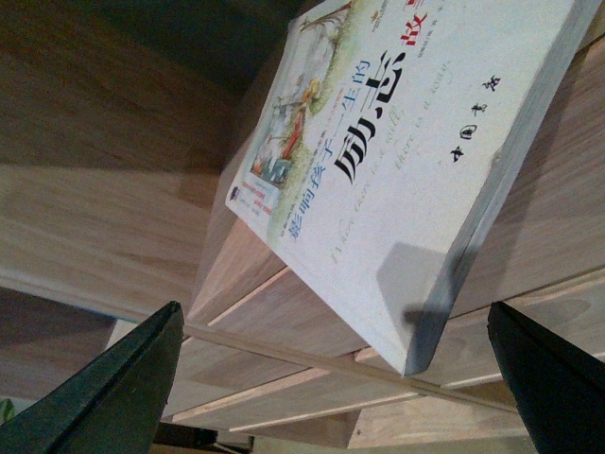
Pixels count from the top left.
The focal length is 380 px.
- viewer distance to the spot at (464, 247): 9 cm
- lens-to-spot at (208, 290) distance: 28 cm
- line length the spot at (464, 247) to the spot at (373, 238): 3 cm
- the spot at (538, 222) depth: 17 cm
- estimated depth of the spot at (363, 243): 12 cm
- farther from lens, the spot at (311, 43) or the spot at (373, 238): The spot at (311, 43)
